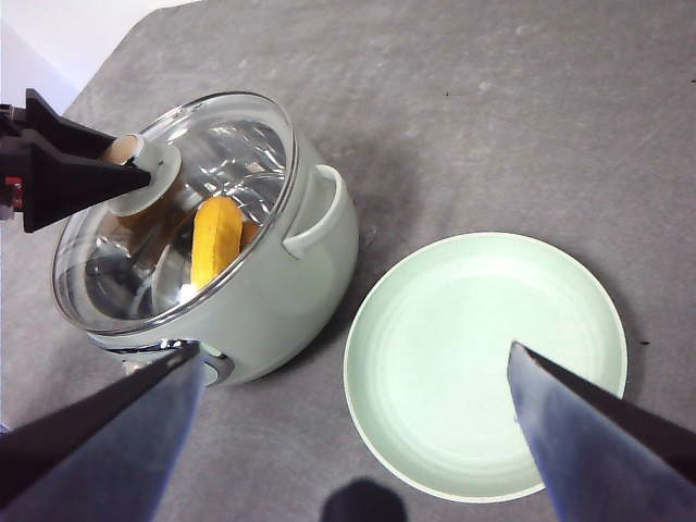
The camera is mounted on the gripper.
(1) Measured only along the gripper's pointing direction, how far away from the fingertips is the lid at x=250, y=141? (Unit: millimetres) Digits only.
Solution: 358
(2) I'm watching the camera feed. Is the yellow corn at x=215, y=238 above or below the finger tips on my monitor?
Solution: above
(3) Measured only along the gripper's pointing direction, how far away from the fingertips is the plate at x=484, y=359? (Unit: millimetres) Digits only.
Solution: 207
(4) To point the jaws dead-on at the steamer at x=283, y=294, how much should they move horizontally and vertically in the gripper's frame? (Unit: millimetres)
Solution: 55 to the left and 82 down
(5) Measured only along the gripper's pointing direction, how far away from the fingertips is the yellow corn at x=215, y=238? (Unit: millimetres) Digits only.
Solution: 307
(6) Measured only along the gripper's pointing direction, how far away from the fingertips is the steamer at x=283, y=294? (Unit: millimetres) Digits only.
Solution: 224
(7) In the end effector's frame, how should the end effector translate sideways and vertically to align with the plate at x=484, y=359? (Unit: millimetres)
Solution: 94 to the right and 128 down
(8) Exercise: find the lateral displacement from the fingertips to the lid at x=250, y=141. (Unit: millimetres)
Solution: 98 to the left
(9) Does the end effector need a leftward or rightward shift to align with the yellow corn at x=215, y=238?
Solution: left
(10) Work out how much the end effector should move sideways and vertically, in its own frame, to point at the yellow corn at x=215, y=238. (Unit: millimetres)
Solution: 125 to the left and 68 down
